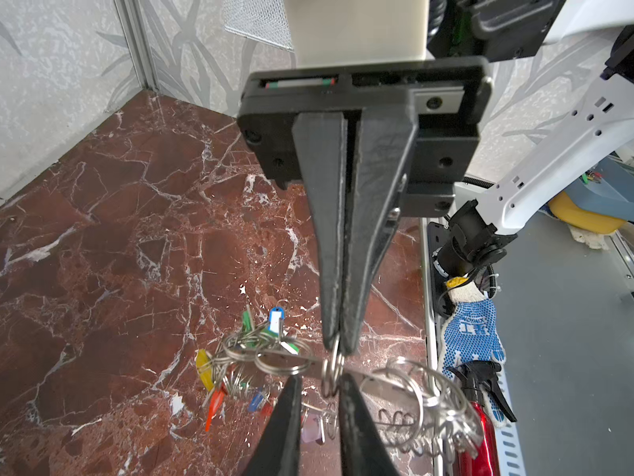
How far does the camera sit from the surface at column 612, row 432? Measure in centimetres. 41 cm or so.
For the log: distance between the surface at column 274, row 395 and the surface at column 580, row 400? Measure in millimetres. It's about 500 mm.
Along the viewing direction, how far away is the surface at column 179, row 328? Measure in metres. 0.38 m.
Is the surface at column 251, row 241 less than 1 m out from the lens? yes
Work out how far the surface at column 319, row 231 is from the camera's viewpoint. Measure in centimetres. 9 cm from the camera.
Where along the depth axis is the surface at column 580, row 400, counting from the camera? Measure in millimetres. Depth: 433 mm.
